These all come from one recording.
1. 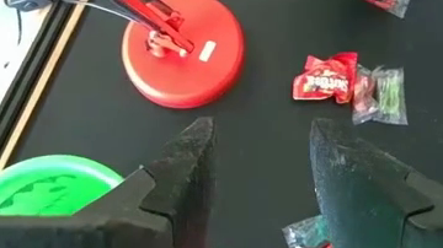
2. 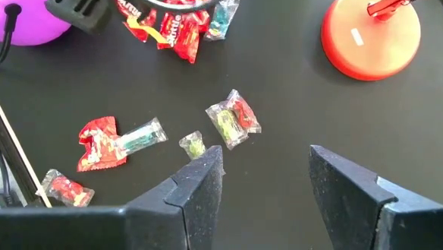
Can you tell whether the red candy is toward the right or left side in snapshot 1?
Right
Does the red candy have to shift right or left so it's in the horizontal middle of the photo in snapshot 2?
Right
